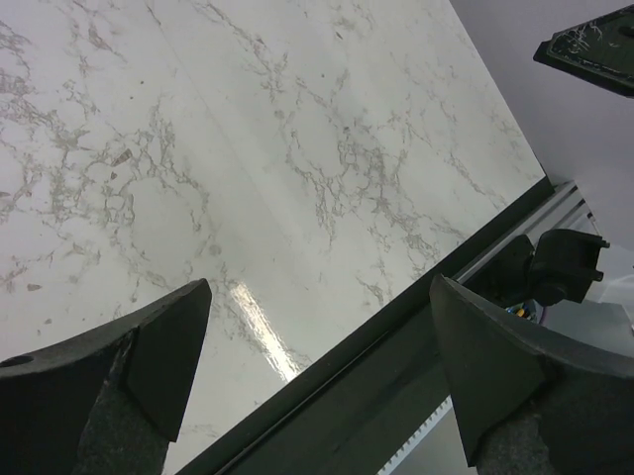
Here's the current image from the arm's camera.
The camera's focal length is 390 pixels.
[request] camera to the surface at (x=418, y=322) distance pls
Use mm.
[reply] Roughly 517 mm
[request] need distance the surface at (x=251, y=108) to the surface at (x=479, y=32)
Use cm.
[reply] Roughly 52.9 cm
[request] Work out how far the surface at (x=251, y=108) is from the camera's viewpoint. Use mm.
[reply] Roughly 478 mm
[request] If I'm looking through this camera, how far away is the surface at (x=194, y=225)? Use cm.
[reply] Roughly 41.9 cm
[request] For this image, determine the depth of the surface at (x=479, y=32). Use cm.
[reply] Roughly 74.1 cm
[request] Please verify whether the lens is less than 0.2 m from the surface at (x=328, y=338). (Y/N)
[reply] N
